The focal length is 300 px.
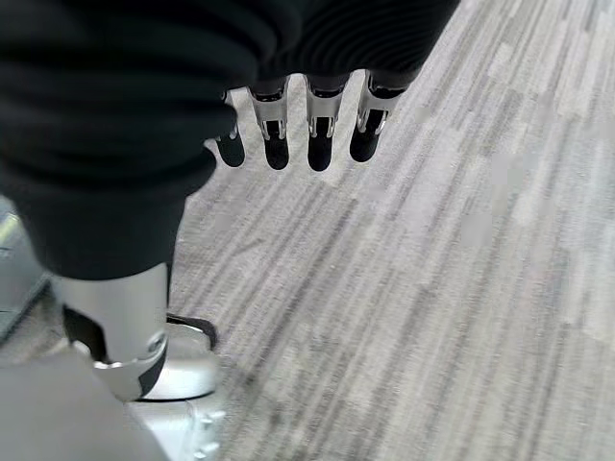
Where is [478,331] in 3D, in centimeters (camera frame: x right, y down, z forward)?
(29.4, 13.8, 48.0)

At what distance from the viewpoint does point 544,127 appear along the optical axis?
0.624 metres

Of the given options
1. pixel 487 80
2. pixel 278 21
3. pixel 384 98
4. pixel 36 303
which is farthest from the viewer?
pixel 487 80

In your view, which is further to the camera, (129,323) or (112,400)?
(112,400)

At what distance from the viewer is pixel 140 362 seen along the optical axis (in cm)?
7.5

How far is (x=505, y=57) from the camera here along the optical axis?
68.1 cm

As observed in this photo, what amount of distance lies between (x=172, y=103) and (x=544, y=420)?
62.7 centimetres

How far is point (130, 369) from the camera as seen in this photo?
0.074 m

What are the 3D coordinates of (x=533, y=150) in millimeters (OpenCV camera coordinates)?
(481, -189, 603)

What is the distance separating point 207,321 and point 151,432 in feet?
0.864

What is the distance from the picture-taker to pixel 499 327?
19.08 inches

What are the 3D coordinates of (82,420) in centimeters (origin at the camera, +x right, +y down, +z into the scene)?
(-11.7, 9.7, 16.8)

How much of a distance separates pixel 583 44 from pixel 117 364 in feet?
3.660

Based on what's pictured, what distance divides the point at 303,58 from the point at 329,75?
0.011 metres

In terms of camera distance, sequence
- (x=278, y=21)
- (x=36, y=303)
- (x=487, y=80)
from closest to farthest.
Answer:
1. (x=278, y=21)
2. (x=36, y=303)
3. (x=487, y=80)

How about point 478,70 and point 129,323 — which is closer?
point 129,323

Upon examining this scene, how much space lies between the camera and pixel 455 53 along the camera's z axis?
2.215 ft

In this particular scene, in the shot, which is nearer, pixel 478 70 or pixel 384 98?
pixel 384 98

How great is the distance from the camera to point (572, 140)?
618 millimetres

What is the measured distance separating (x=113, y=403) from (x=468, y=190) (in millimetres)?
607

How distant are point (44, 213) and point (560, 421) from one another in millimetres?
651

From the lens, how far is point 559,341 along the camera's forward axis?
484mm

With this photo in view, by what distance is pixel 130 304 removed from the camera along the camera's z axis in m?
0.063
